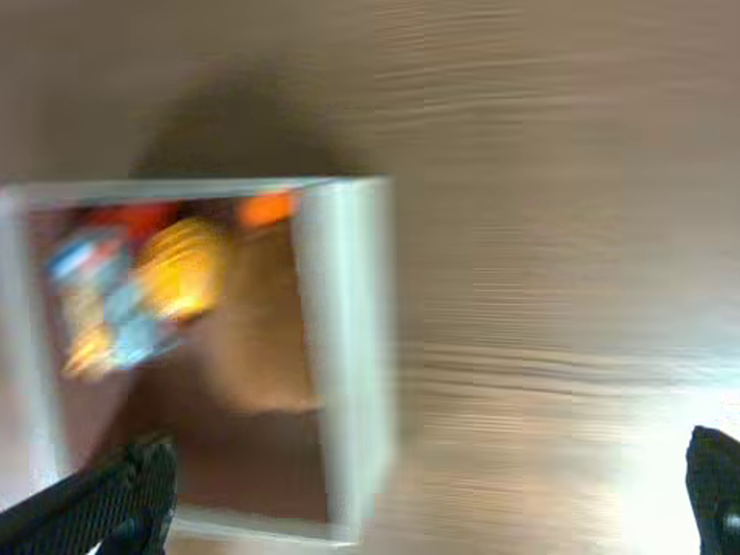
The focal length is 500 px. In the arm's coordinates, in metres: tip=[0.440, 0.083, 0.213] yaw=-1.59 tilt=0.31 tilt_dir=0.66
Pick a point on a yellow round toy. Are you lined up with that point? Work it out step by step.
Yellow round toy: at (185, 253)
Spot straight below the gripper: (491, 265)
Gap right in the picture: about -0.169 m
Gap up in the picture: about 0.010 m
Picture right, in the arm's axes = (cos(yaw), sin(yaw)) = (cos(-1.59), sin(-1.59)) = (-0.019, -1.000)
Picture up, in the arm's axes = (-sin(yaw), cos(yaw)) = (1.000, -0.019)
Move = gap right * picture right + gap up * picture up = -0.169 * (-0.019, -1.000) + 0.010 * (1.000, -0.019) = (0.013, 0.169) m
New position = tip + move = (0.440, 0.083) + (0.013, 0.169) = (0.453, 0.252) m
Distance to move = sqrt(0.013^2 + 0.169^2) = 0.169 m
Lined up (within 0.02 m)? 0.169 >= 0.02, so no
